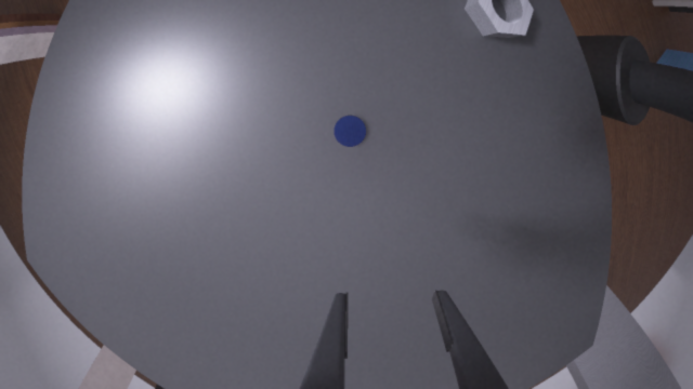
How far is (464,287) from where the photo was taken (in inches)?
8.92

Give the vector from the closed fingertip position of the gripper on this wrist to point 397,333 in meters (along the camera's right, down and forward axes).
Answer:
(0.038, 0.111, 0.152)

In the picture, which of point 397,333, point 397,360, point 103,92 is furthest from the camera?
point 397,360

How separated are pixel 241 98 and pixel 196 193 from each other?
86 millimetres

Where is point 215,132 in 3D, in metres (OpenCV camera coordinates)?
(-0.091, -0.044, 0.162)

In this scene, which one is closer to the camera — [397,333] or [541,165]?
[541,165]

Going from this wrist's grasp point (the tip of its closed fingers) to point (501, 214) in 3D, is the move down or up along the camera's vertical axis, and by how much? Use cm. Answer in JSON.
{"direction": "up", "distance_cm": 2.7}

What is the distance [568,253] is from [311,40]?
0.332 m

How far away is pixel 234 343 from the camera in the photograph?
271mm

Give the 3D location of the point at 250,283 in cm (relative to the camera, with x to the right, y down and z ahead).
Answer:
(-9.0, 8.4, 22.1)

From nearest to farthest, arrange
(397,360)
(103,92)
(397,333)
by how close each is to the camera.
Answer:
1. (103,92)
2. (397,333)
3. (397,360)

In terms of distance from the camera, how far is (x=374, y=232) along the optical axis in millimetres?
196

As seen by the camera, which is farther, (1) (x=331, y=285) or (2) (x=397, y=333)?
(2) (x=397, y=333)

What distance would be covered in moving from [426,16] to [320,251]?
18.8 cm

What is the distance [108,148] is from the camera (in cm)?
16.2

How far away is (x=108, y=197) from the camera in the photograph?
183 mm

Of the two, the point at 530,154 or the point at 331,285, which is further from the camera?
the point at 331,285

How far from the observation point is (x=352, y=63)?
0.145 metres

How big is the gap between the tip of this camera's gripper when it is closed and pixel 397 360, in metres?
0.254

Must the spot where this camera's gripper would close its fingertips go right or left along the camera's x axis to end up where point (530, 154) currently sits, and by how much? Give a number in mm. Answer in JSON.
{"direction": "right", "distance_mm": 128}

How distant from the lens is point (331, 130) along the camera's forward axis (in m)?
0.163

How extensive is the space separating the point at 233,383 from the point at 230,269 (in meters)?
0.297

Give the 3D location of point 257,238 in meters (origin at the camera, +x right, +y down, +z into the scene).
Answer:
(-0.072, 0.035, 0.199)

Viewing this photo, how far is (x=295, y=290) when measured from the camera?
0.224 m

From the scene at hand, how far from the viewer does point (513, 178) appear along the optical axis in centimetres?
17.7

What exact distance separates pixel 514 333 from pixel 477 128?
0.308m

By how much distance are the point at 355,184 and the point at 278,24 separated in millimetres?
119
